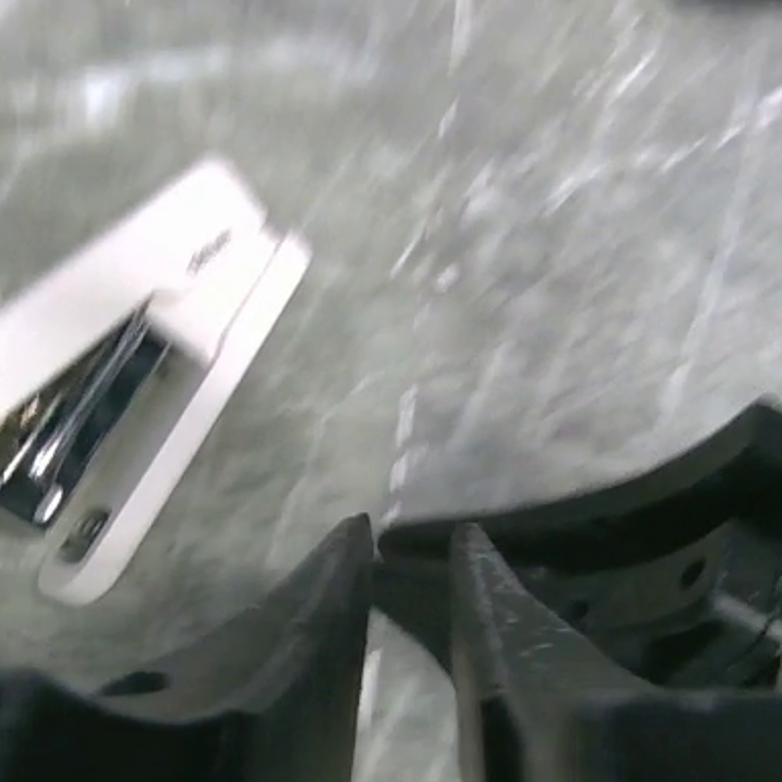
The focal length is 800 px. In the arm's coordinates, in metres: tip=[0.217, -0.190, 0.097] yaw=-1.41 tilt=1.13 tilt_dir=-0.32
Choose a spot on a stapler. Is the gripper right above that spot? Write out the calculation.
Stapler: pixel (70, 409)
Going straight down, the gripper lands at: (187, 519)
Offset right in the picture ≈ -0.038 m
Offset up in the picture ≈ 0.025 m
Picture right, in the arm's axes = (cos(yaw), sin(yaw)) = (cos(-1.41), sin(-1.41)) = (0.160, -0.987)
Picture up, in the arm's axes = (-sin(yaw), cos(yaw)) = (0.987, 0.160)
Move = offset right × picture right + offset up × picture up = -0.038 × (0.160, -0.987) + 0.025 × (0.987, 0.160) = (0.019, 0.042) m
Target = tip + move = (0.217, -0.190) + (0.019, 0.042) = (0.236, -0.148) m
Length of the move = √(0.019² + 0.042²) = 0.046 m
Lined up (within 0.02 m)? 0.046 ≥ 0.02, so no
